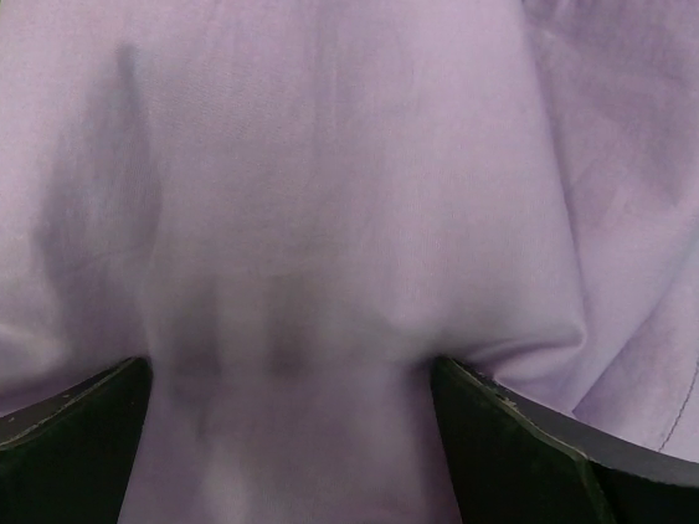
Question: At what distance from the camera does the pink garment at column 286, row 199 appear? (Unit: centimetres)
Answer: 12.8

